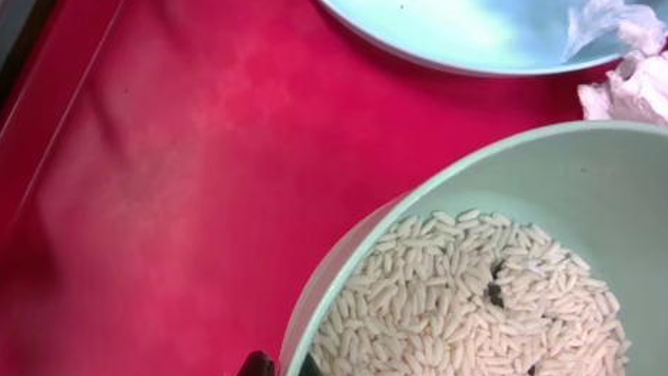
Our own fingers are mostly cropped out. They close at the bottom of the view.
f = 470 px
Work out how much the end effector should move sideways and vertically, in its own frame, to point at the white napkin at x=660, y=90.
Right 115 millimetres, up 44 millimetres.

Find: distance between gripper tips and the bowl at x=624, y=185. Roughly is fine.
86 millimetres.

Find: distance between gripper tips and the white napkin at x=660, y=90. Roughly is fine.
142 millimetres.

